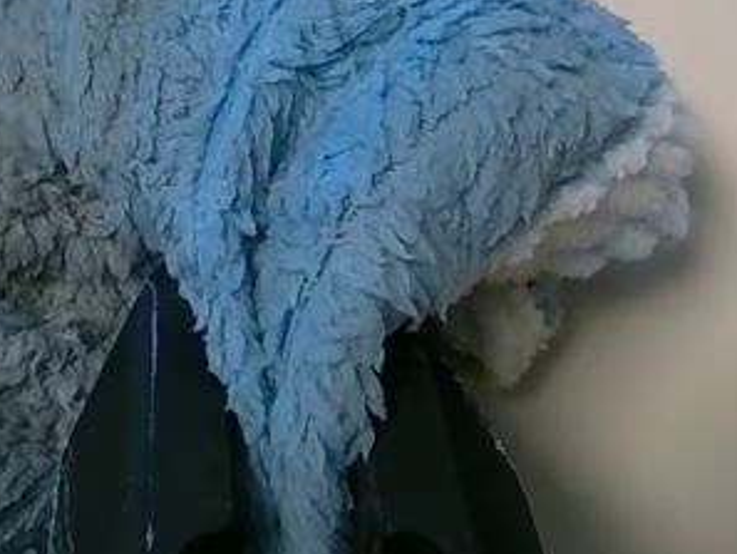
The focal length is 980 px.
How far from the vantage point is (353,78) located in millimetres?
97

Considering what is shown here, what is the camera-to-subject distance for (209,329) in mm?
92

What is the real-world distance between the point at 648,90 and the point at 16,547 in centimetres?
8.5

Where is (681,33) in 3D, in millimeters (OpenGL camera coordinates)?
(45, 36, -151)

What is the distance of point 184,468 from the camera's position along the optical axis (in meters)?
0.080

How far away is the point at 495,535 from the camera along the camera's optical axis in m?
0.080

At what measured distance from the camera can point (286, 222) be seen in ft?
0.306

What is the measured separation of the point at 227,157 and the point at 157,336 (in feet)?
0.061

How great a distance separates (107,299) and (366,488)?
5.1cm

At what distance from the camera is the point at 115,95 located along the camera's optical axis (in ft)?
0.359

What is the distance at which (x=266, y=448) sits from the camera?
0.087m

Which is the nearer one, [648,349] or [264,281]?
[264,281]

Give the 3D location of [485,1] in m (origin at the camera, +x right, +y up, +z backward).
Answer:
(0.011, 0.027, -0.098)

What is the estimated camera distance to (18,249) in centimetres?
11.9

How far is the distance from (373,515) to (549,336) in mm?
56

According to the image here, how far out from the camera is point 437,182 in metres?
0.093

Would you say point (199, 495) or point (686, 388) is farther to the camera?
point (686, 388)

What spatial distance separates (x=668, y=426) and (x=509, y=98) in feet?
0.177

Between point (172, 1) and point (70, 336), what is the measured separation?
43 mm

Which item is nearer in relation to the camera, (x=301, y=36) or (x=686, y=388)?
(x=301, y=36)

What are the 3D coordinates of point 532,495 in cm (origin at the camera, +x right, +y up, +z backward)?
(2.0, -2.7, -13.1)
